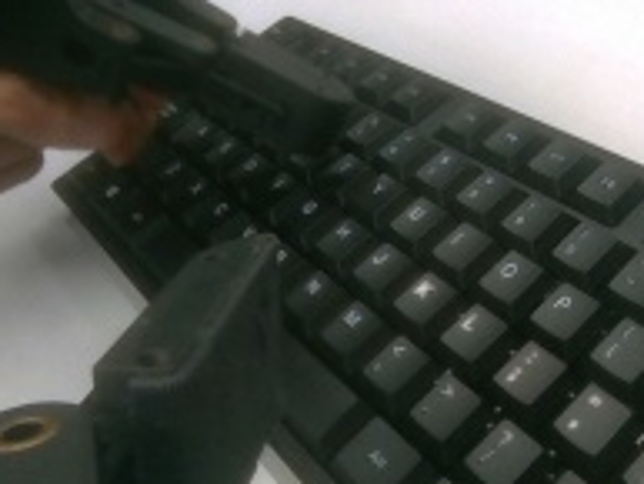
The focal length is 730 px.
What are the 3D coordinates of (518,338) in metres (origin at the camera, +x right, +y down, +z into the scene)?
(0.050, 0.024, 0.179)

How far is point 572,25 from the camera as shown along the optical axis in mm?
293

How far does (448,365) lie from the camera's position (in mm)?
182

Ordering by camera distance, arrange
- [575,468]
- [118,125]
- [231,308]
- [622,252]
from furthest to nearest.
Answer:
[118,125], [622,252], [575,468], [231,308]

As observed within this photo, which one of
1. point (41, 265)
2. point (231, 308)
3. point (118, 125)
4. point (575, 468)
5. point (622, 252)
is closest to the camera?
point (231, 308)

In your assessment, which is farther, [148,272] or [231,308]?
[148,272]

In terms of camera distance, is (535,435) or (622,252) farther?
(622,252)

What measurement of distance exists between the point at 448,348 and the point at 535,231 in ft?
0.14

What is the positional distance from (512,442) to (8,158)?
0.19m

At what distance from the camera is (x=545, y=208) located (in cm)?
19.8

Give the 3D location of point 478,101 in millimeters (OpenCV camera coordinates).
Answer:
(54, -48, 245)

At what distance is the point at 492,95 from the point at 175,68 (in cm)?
12.9

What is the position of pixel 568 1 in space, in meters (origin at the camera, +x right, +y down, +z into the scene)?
(0.109, -0.106, 0.306)

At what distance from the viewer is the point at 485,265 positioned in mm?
197

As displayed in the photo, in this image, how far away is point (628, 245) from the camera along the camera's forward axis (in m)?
0.18

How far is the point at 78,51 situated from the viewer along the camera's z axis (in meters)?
0.20

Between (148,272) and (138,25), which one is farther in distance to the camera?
(148,272)

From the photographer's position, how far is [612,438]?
0.15 metres

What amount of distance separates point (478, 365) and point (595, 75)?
0.482 feet

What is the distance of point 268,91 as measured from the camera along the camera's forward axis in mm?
224

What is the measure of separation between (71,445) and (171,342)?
0.044 feet

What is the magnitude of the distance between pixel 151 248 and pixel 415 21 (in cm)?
16.6

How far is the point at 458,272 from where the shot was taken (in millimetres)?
196
